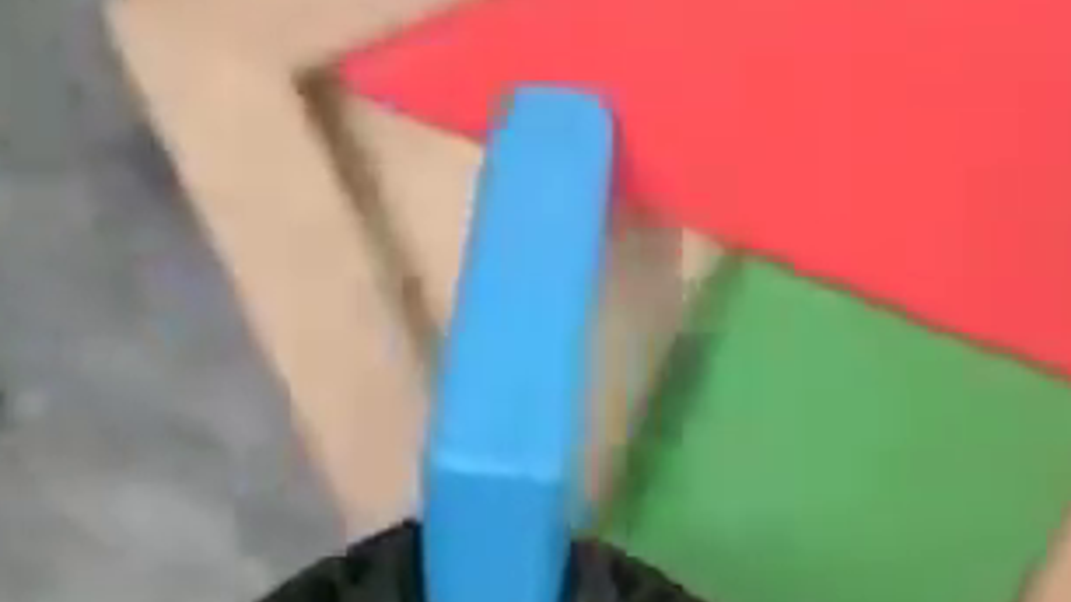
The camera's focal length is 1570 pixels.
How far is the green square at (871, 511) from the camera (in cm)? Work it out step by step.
Actual size ≈ 3.7 cm
Edges: (649, 414), (1028, 579)
Apparent size = √((1028 − 649)² + (579 − 414)²) = 413 px
Distance from the camera = focal length × actual size ÷ apparent size = 1570 × 3.7 ÷ 413 = 14.1 cm
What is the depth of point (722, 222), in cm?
12.7
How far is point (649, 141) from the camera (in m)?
0.125
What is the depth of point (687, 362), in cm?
13.1
